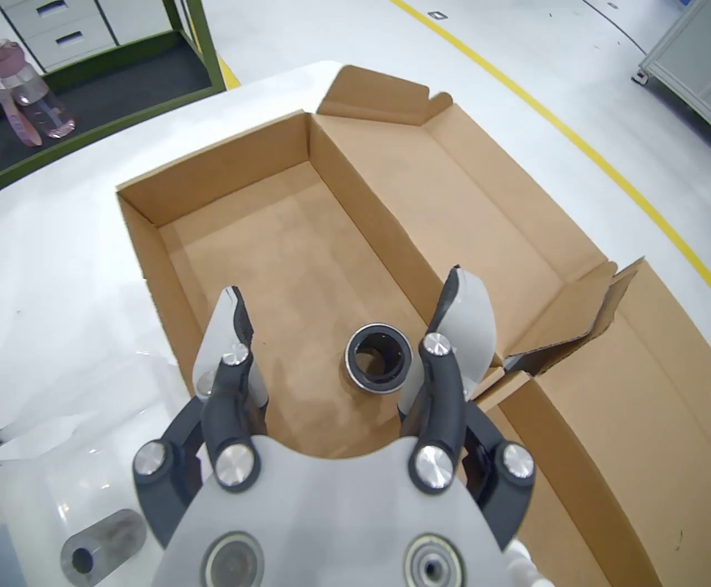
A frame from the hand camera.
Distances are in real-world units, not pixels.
the spot at [360, 294] to the spot at [251, 175] straight line:
195 mm
which farther the spot at [140, 188] vs the spot at [111, 207]:
the spot at [111, 207]
the spot at [251, 175] depth from viewpoint:
319 mm
camera-to-spot at [338, 229] distance:
313 mm
closest between the spot at [564, 88] and the spot at [601, 531]:
the spot at [601, 531]
the spot at [360, 294] range from camera:
286 mm
direct distance the spot at [564, 88]–the spot at [338, 229]:
2215 mm
